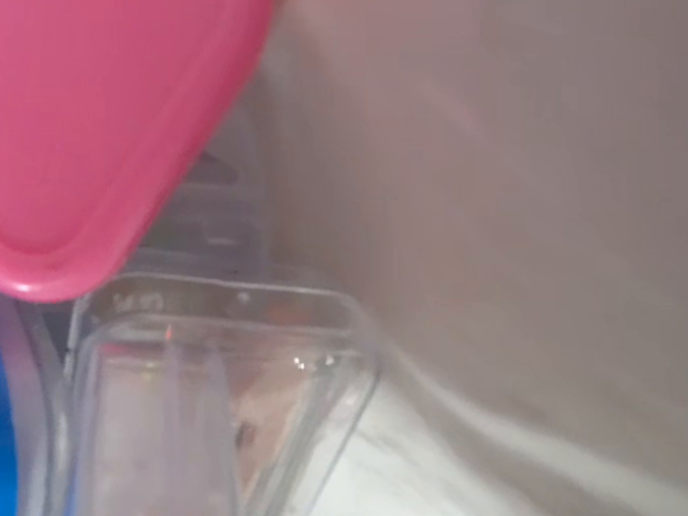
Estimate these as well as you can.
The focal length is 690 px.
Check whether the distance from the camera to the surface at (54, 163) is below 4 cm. no
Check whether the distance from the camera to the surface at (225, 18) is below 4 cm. no
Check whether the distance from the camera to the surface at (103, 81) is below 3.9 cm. no
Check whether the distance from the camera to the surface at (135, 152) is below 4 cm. no
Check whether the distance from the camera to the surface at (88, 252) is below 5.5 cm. no
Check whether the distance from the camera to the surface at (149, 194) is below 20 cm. yes
